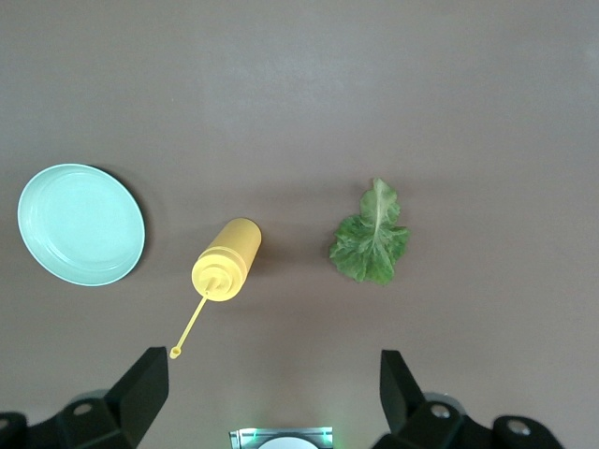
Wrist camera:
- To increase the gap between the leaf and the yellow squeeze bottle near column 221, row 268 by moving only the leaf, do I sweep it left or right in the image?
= right
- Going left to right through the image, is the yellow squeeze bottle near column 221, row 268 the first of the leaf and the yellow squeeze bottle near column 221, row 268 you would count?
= yes
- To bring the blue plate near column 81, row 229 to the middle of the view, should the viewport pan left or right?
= left
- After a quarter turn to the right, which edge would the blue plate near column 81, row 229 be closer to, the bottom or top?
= top
